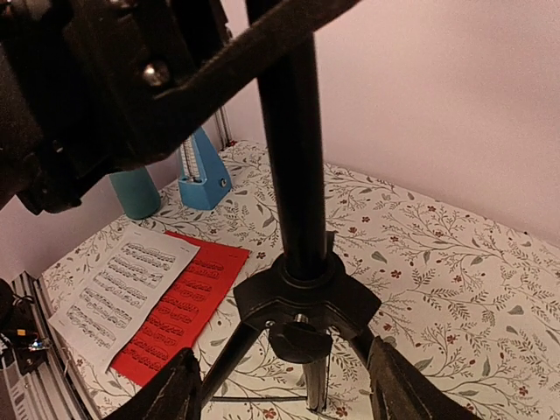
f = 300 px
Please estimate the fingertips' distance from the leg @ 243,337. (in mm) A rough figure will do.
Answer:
The separation between the fingertips and the leg @ 243,337 measures 58 mm.
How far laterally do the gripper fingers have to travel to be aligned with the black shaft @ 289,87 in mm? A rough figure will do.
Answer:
Compared with the fingertips, the black shaft @ 289,87 sits off to the side by 1 mm right.
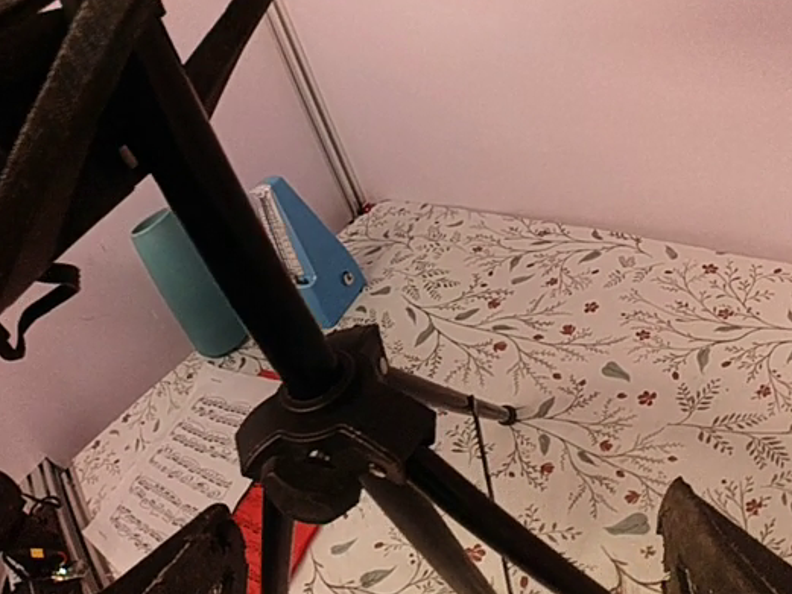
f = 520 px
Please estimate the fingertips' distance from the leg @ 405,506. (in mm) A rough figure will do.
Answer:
The separation between the fingertips and the leg @ 405,506 measures 94 mm.
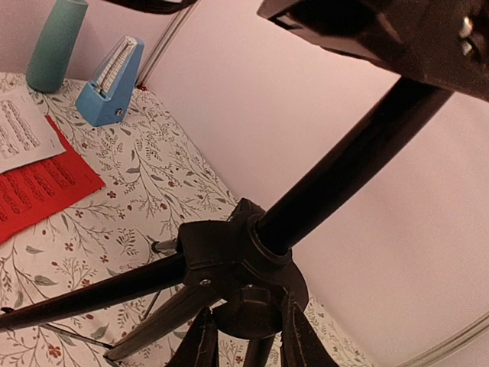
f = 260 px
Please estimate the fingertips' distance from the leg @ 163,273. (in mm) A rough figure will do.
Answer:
The separation between the fingertips and the leg @ 163,273 measures 37 mm.
